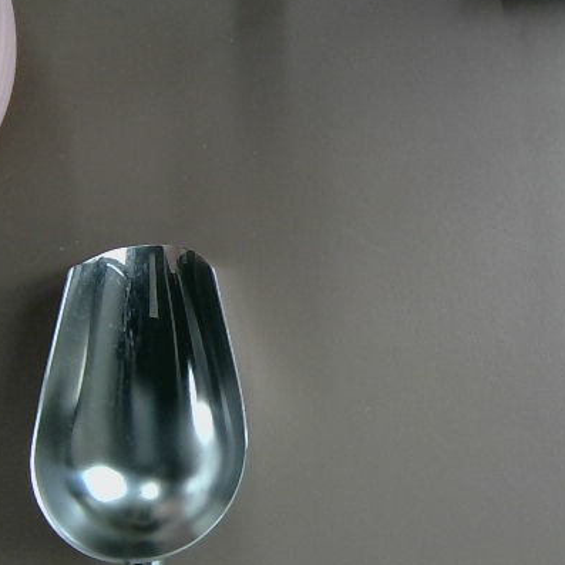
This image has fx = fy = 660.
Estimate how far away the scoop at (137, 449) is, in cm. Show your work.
True span ~ 14.9 cm
Endpoints: (118, 561), (174, 247)
Span in pixels = sqrt((174 - 118)**2 + (561 - 247)**2) = 319 px
Distance = focal length * true span / span in pixels = 660 * 14.9 / 319 = 30.8 cm
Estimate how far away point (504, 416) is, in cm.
35.2
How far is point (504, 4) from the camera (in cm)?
34.7
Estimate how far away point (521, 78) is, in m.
0.349
